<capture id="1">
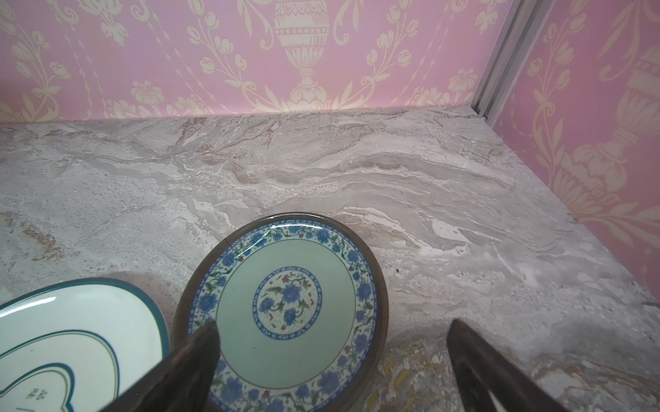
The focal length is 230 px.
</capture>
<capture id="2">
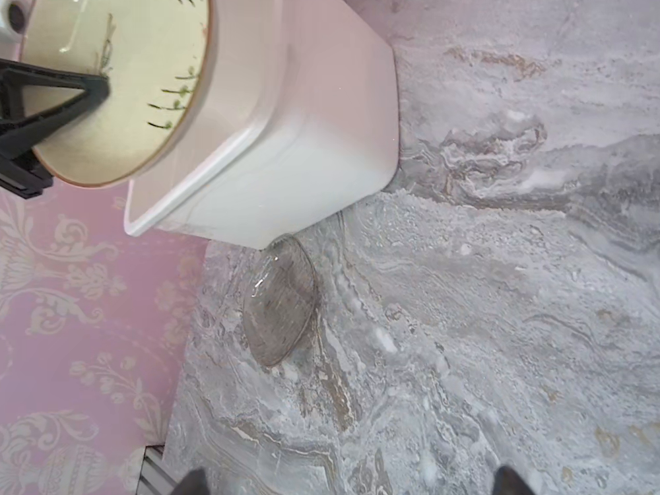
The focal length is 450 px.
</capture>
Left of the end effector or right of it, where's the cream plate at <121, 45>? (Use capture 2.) Left, I think.
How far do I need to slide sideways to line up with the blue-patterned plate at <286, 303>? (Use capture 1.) About 3.5 centimeters to the left.
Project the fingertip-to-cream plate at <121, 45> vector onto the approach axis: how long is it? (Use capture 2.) 28.7 centimeters more.
